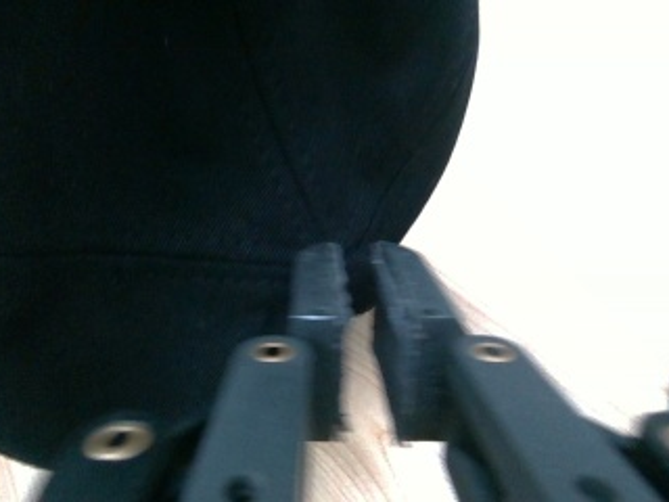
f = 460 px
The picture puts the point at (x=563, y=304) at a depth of 18.9 centimeters.
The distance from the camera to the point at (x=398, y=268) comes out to 9.6 centimeters.
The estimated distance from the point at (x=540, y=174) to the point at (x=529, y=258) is 6.0 centimeters.
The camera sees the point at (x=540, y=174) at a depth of 24.3 centimeters.
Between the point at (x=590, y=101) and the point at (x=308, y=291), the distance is 26.9 centimeters.
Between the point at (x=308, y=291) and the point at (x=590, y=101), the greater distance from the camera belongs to the point at (x=590, y=101).
